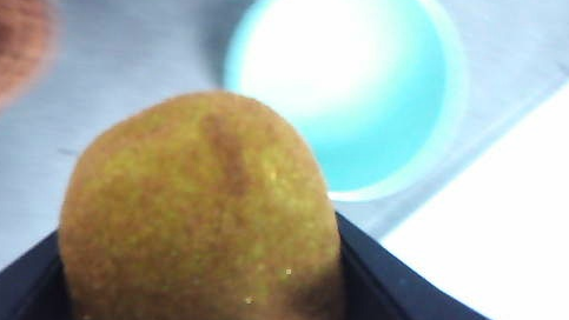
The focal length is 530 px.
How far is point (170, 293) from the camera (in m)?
0.084
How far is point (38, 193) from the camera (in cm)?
30.7
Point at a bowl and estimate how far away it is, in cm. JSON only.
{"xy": [352, 73], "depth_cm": 32.6}
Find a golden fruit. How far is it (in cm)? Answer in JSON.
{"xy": [200, 239], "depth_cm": 8.5}
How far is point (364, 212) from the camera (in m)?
0.331
